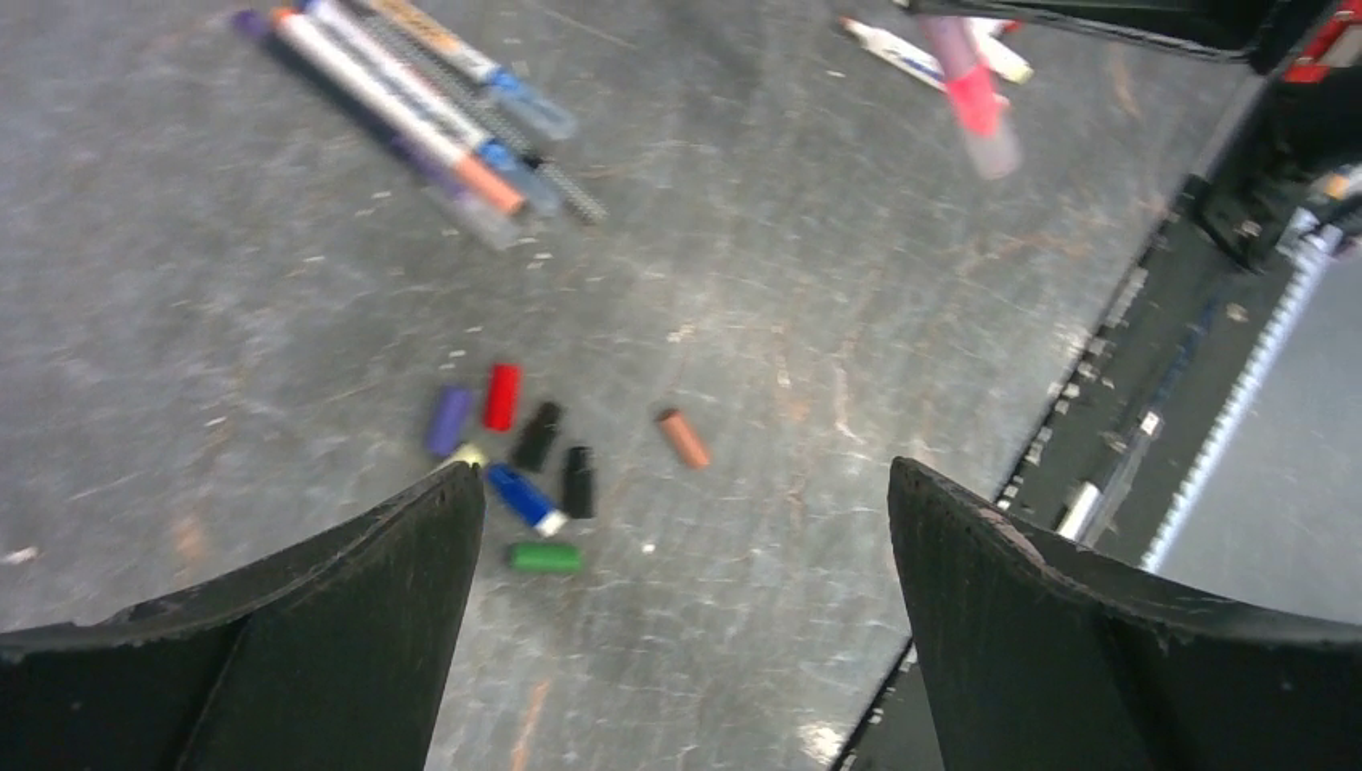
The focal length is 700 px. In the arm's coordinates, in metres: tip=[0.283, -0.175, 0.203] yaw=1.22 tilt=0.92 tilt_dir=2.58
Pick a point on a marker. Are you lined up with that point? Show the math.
Marker: pixel (517, 97)
Where the gripper would land if lowered straight down: (580, 428)
Gap right in the image ≈ -0.029 m
Gap up in the image ≈ 0.152 m
Image right, in the arm's axes = (cos(yaw), sin(yaw)) = (cos(1.22), sin(1.22)) = (0.344, 0.939)
Image up, in the arm's axes = (-sin(yaw), cos(yaw)) = (-0.939, 0.344)
Move = gap right × image right + gap up × image up = -0.029 × (0.344, 0.939) + 0.152 × (-0.939, 0.344) = (-0.153, 0.025) m
Goal = tip + move = (0.283, -0.175) + (-0.153, 0.025) = (0.130, -0.150) m
Length of the move = √((-0.153)² + 0.025²) = 0.155 m
Lined up (within 0.02 m)? 0.155 ≥ 0.02, so no
